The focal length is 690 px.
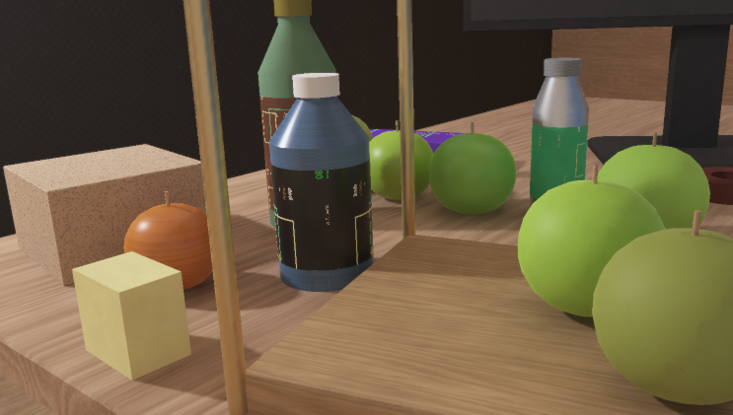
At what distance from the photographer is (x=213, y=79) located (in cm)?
27.7

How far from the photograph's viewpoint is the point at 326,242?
445 mm

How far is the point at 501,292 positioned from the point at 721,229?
10.00 inches

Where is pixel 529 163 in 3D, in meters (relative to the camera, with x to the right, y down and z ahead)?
(0.189, -0.052, 0.792)

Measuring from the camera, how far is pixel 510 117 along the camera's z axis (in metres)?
1.108

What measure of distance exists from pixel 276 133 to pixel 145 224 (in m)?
0.102

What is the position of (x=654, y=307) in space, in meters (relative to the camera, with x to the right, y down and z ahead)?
(0.109, 0.038, 0.257)

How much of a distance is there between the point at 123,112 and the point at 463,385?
8.831 ft

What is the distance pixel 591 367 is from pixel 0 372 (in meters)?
0.344

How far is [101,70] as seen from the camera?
2679 mm

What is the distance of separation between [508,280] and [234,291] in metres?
0.184

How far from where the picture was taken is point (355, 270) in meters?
0.458

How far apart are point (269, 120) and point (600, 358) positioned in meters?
0.339

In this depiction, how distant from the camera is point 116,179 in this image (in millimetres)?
490

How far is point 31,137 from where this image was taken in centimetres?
260.6

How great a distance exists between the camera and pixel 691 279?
0.835ft

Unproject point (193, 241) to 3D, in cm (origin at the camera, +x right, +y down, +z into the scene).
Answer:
(-11.0, 2.1, 44.2)

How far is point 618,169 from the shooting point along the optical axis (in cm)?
49.2
